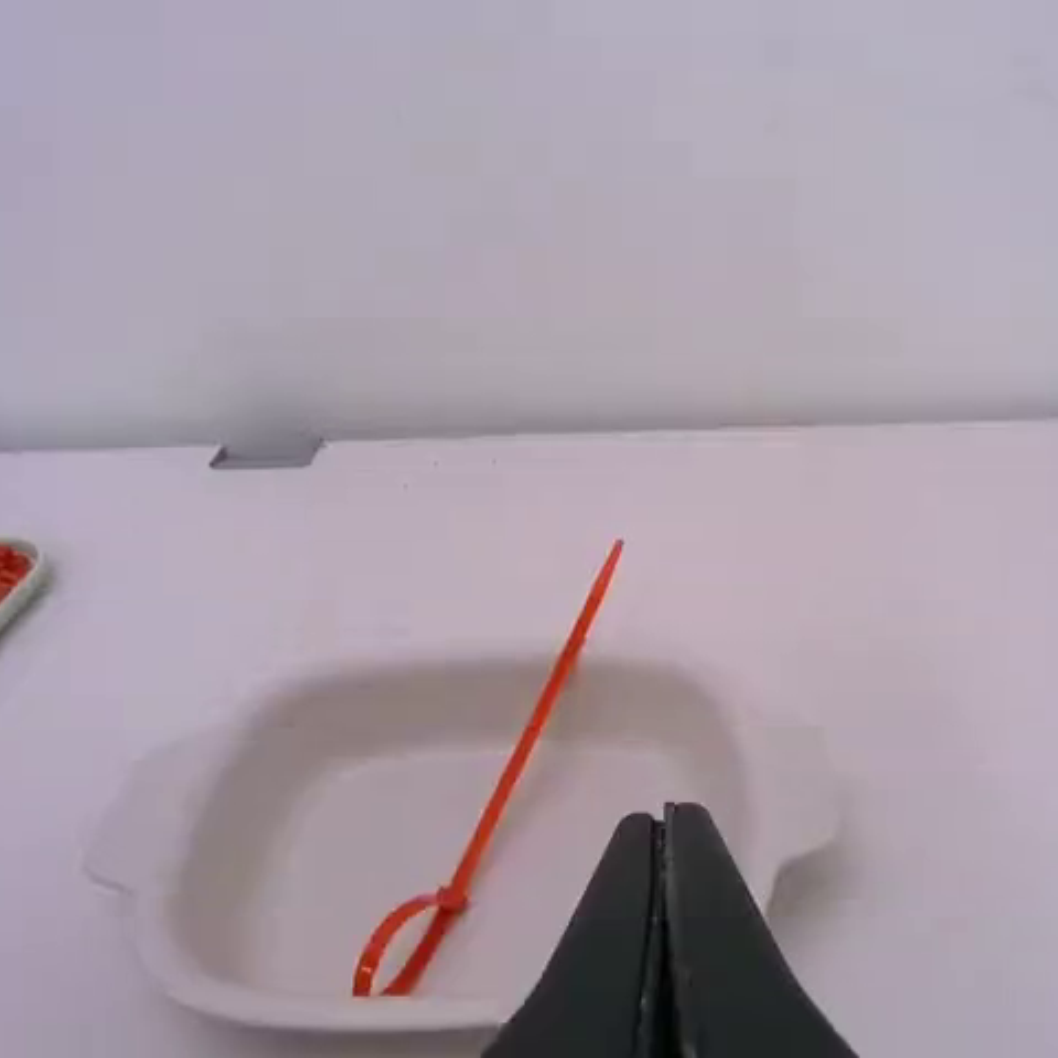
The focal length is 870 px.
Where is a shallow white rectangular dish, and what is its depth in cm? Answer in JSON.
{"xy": [267, 836], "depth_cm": 31.1}
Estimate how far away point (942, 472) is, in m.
0.52
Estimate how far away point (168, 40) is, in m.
0.46
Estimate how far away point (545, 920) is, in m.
0.29
